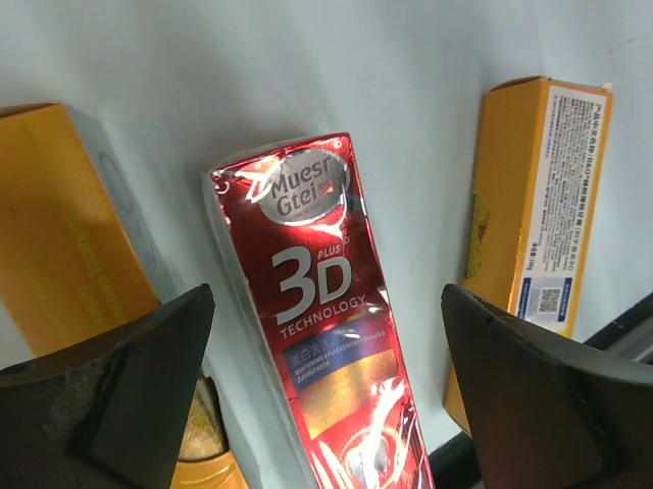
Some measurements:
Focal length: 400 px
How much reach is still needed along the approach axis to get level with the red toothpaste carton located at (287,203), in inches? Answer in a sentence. Depth-wise, along the approach, the red toothpaste carton located at (287,203) lies in front of the fingers by 1.1 in.
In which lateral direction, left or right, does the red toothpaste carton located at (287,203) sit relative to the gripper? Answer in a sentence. With respect to the fingers, the red toothpaste carton located at (287,203) is located on the left.
